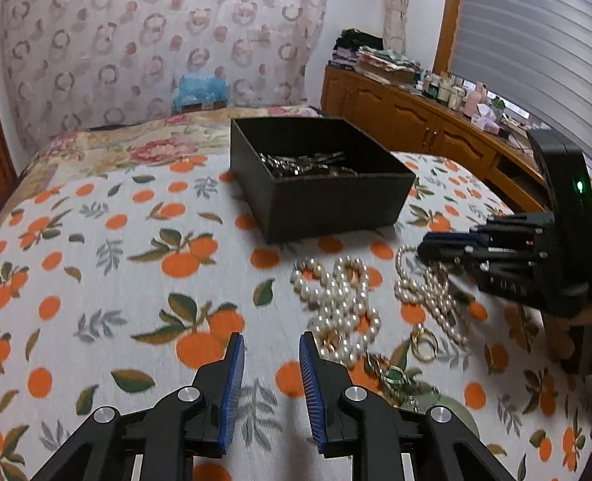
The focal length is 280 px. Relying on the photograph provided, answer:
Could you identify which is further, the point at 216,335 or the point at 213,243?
the point at 213,243

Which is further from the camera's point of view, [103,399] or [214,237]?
[214,237]

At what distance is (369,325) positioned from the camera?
17.2 cm

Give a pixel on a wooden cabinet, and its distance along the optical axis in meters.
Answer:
(411, 119), 1.452 meters

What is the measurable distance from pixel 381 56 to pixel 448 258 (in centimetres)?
179.8

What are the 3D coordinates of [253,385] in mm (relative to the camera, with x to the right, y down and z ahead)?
(-22, 76, 134)

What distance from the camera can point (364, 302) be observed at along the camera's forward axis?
18.1 centimetres

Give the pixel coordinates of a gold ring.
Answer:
[424,346]

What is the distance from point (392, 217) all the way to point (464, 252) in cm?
7.8

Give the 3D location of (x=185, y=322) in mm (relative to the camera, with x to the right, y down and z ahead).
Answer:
(-66, 48, 154)

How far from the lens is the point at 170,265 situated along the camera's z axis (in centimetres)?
18.4

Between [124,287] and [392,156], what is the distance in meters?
0.24

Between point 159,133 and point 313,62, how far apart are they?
151.0cm

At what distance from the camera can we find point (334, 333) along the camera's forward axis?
156 mm

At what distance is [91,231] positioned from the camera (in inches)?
7.72

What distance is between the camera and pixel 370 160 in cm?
27.0

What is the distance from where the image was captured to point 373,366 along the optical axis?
0.495 feet

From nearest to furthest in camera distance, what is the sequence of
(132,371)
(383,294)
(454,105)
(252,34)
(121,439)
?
1. (121,439)
2. (132,371)
3. (383,294)
4. (454,105)
5. (252,34)

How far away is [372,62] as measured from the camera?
154.9 cm

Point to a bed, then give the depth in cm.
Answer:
(99, 280), 16.3 cm

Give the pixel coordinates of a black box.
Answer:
(333, 209)
